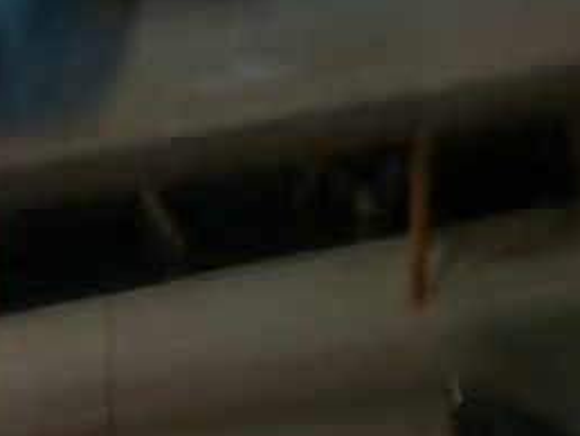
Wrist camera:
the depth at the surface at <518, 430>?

9.2 cm.

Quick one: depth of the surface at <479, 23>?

I'd say 35.8 cm.

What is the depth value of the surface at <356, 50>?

About 35.2 cm.

